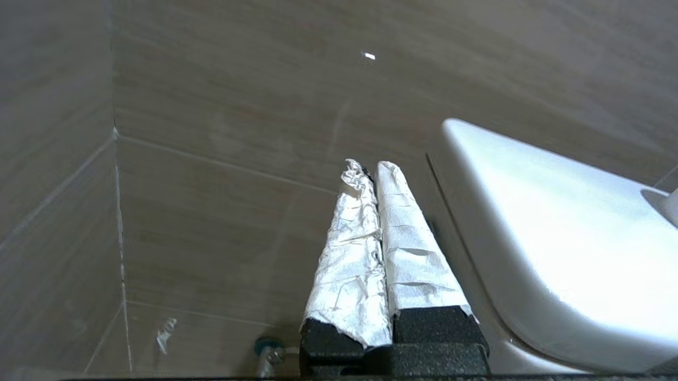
Q1. Depth of pixel <178, 181> from the viewer?
A1. about 37.8 centimeters

Q2. Depth of pixel <570, 303> from the viewer?
A2. about 13.1 centimeters

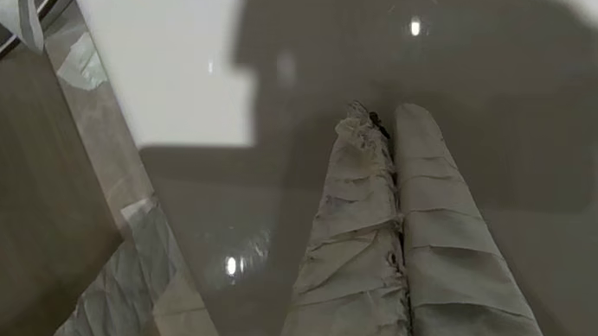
Q3. Depth of pixel <94, 179> from the viewer?
A3. about 75.5 centimeters

Q4. Depth of pixel <9, 269> from the viewer?
A4. about 56.6 centimeters

